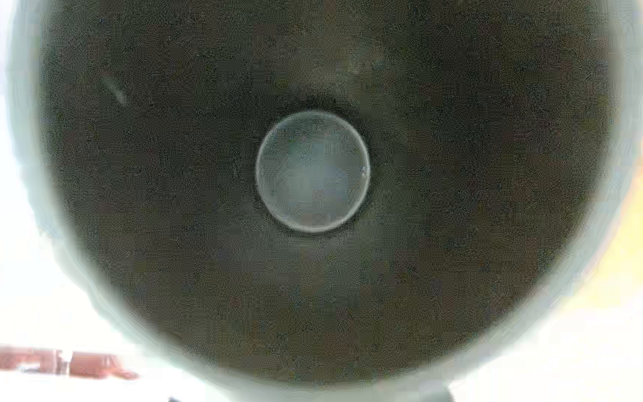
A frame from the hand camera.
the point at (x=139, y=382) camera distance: 0.13m
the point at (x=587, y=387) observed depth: 0.15m
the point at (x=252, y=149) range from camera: 0.12m
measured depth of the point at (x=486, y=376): 0.15m
